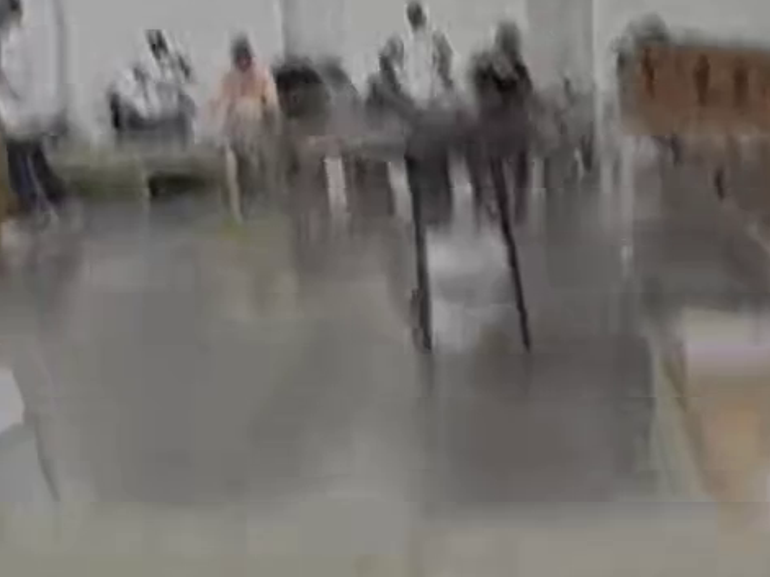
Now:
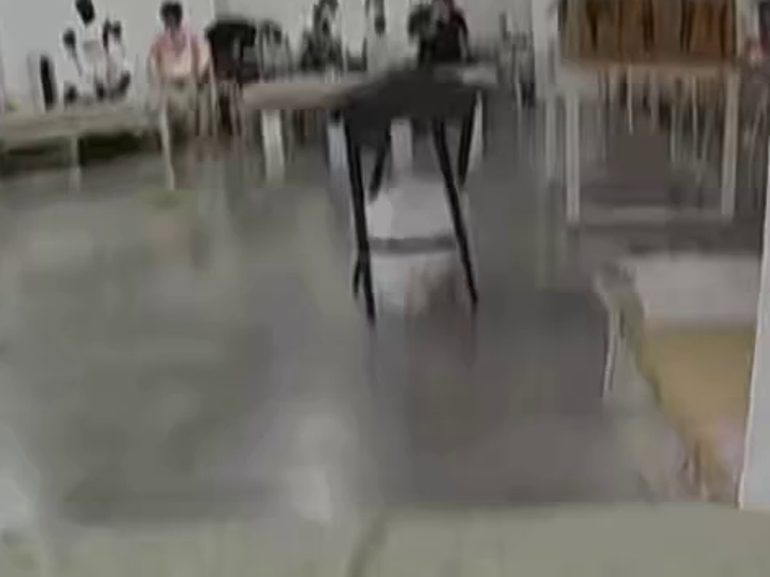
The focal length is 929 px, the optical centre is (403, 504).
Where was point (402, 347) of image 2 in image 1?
[456, 386]
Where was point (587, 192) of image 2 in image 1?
[643, 250]
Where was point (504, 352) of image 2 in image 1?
[555, 397]
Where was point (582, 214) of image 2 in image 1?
[638, 273]
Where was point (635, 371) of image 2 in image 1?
[675, 409]
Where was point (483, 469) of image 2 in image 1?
[526, 499]
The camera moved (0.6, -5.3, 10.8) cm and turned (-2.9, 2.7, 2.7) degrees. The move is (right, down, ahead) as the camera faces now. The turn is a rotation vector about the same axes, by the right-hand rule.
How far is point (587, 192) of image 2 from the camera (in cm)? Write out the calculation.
In image 1: (643, 250)
Lens distortion: too large to triangulate
Depth ≈ 435.3 cm
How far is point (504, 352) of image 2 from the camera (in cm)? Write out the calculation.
In image 1: (555, 397)
Lens distortion: small
With the camera's turn undone = (555, 397) rotated by (2.9, -2.7, -2.7) degrees = (505, 344)
Parallax in y = 344 - 352 = -8 px, too small to triangulate
Depth ≈ 268.3 cm
